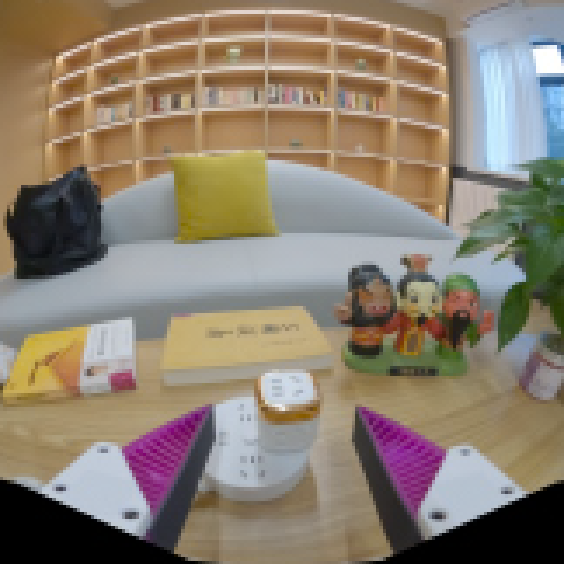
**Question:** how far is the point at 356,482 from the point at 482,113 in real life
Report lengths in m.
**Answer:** 3.216

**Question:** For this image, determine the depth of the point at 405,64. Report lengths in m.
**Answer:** 2.195

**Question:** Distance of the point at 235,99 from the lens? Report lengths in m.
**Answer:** 2.263

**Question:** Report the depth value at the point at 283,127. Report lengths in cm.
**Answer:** 239.2

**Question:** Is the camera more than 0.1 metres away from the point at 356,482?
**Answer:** yep

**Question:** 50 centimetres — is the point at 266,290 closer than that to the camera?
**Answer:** nope

